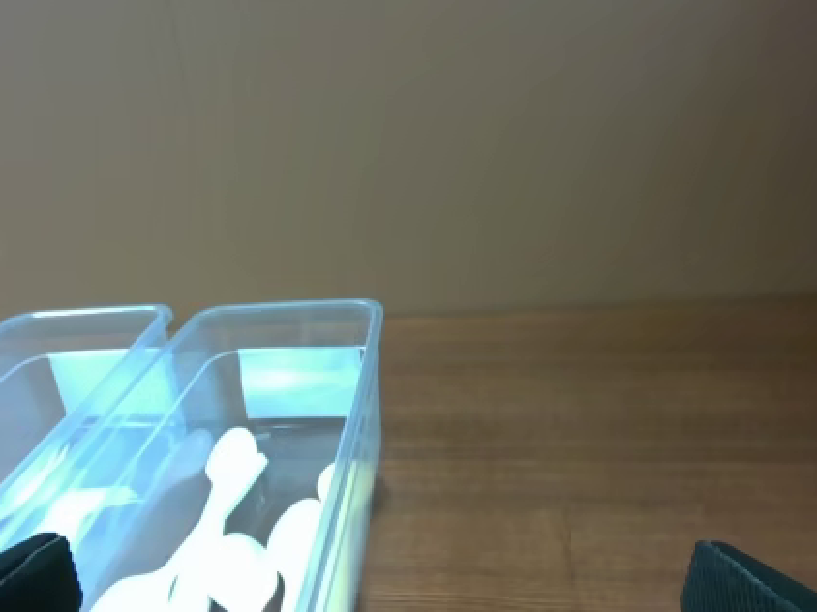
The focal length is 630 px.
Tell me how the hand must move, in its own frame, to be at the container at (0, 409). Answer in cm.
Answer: left 26.4 centimetres, then down 15.2 centimetres, then forward 29.8 centimetres
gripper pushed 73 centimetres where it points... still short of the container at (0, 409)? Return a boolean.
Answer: false
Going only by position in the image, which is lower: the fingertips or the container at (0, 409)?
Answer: the fingertips
